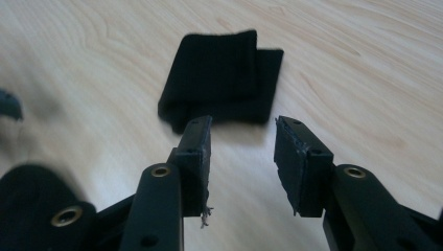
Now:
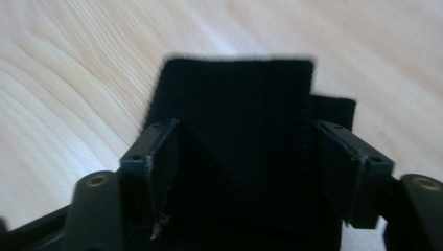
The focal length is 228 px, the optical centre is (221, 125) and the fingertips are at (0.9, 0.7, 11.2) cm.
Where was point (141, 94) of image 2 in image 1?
[168, 62]
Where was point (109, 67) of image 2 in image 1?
[151, 50]
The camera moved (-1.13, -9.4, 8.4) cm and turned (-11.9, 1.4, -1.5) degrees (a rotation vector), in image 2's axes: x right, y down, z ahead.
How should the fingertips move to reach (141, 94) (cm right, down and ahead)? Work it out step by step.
Same point in image 1: (168, 62)
Lens distortion: small
With the camera's turn undone = (168, 62) rotated by (11.9, -1.4, 1.5) degrees = (160, 5)
Shift in y = 5 - 94 = -89 px
Pixels from centre = 5 - 125 = -120 px
Depth = (focal length * move down - pixels from centre * move ahead) / shift = (228 * (-9.4) - (-120) * 8.4) / (-89) = (-2143.2 - (-1008)) / (-89) = -1135.2 / (-89) = 12.8 cm
Right of the camera = (x - centre x) * depth / focal length = (141 - 221) * 12.8 / 228 = -4.5 cm
Down from the camera = (y - centre y) * depth / focal length = (94 - 125) * 12.8 / 228 = -1.7 cm
Offset = (right, down, depth) - fingertips = (-4.5, -1.7, 12.8) - (0.9, 0.7, 11.2) = (-5.4, -2.4, 1.6) cm
If I closed now, would that point be between the fingertips? no
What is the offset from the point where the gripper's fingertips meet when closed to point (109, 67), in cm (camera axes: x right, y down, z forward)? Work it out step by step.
Same point in image 1: (151, 50)
Lens distortion: small
With the camera's turn undone = (151, 50) rotated by (11.9, -1.4, 1.5) degrees = (140, -10)
Shift in y = -10 - 67 = -77 px
Pixels from centre = -10 - 125 = -135 px
Depth = (focal length * move down - pixels from centre * move ahead) / shift = (228 * (-9.4) - (-135) * 8.4) / (-77) = (-2143.2 - (-1134)) / (-77) = -1009.2 / (-77) = 13.1 cm
Right of the camera = (x - centre x) * depth / focal length = (109 - 221) * 13.1 / 228 = -6.4 cm
Down from the camera = (y - centre y) * depth / focal length = (67 - 125) * 13.1 / 228 = -3.3 cm
Offset = (right, down, depth) - fingertips = (-6.4, -3.3, 13.1) - (0.9, 0.7, 11.2) = (-7.3, -4.0, 1.9) cm
If I closed now, would that point be between the fingertips? no
